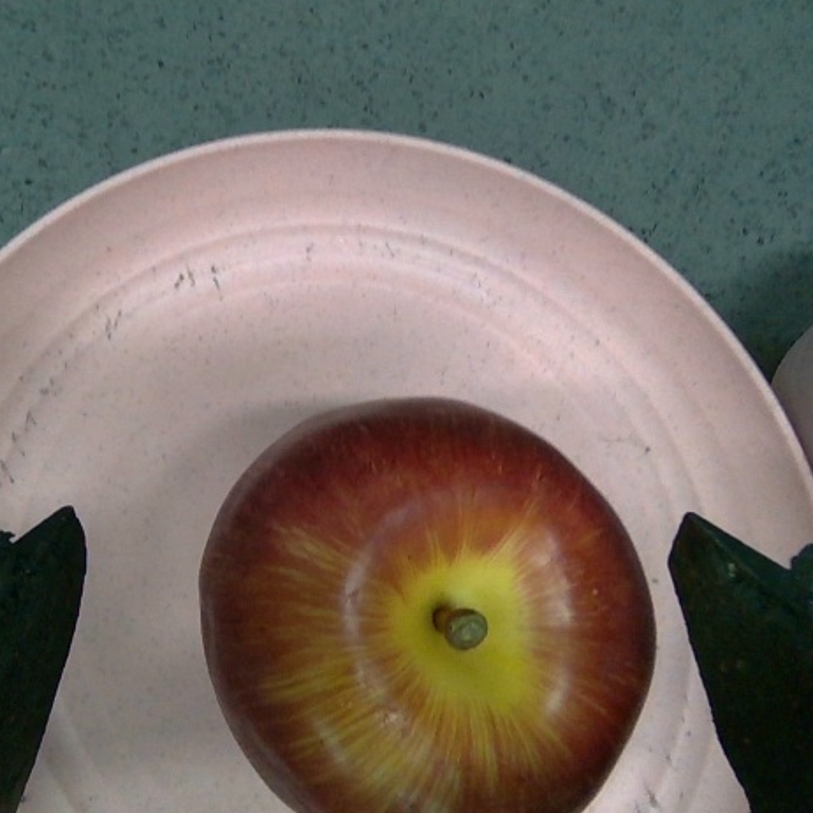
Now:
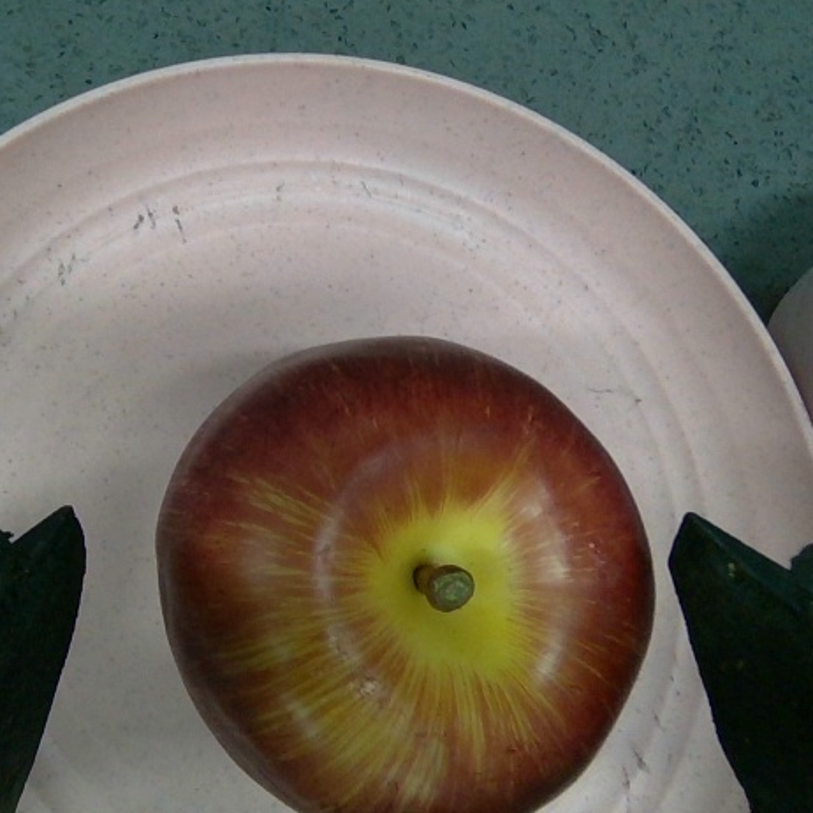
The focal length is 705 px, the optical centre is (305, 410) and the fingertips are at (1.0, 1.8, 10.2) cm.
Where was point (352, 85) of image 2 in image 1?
[377, 157]
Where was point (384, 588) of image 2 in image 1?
[406, 628]
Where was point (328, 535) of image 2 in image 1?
[356, 580]
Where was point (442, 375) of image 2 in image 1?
[459, 436]
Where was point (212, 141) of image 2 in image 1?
[247, 207]
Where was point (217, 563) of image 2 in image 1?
[257, 604]
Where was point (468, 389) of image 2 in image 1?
[482, 449]
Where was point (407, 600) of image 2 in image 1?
[427, 639]
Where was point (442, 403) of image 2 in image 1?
[459, 462]
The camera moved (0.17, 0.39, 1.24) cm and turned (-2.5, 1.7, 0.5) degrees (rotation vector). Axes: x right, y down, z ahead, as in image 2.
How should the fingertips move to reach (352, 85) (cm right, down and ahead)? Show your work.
In image 1: (377, 157)
Lens distortion: small
Without the rotation = (377, 157) rotated by (2.5, -1.7, -0.5) degrees = (355, 122)
Disparity in y = 122 − 85 = 37 px
Pixels from centre = 122 − 410 = -288 px
Depth = (focal length × move down − pixels from centre × move ahead) ÷ disparity = (705 × 0.39 − (-288) × 1.24) ÷ 37 = (274.95 − (-357.12)) ÷ 37 = 632.07 ÷ 37 = 17.1 cm
Right of the camera = (x − centre x) × depth ÷ focal length = (352 − 305) × 17.1 ÷ 705 = 1.1 cm
Down from the camera = (y − centre y) × depth ÷ focal length = (85 − 410) × 17.1 ÷ 705 = -7.9 cm
From the fingertips = (right, down, depth) − fingertips = (1.1, -7.9, 17.1) − (1.0, 1.8, 10.2) = (0.1, -9.7, 6.9) cm
Between the fingers? no
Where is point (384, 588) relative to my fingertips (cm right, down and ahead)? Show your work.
In image 1: (406, 628)
Lens distortion: small
Without the rotation = (406, 628) rotated by (2.5, -1.7, -0.5) degrees = (385, 593)
Disparity in y = 593 − 588 = 5 px, too small to triangulate
Estimated depth ≈ 9.2 cm
Right of the camera = (x − centre x) × depth ÷ focal length = (384 − 305) × 9.2 ÷ 705 = 1.0 cm
Down from the camera = (y − centre y) × depth ÷ focal length = (588 − 410) × 9.2 ÷ 705 = 2.3 cm
From the fingertips = (right, down, depth) − fingertips = (1.0, 2.3, 9.2) − (1.0, 1.8, 10.2) = (0.0, 0.5, -1.0) cm
Between the fingers? yes
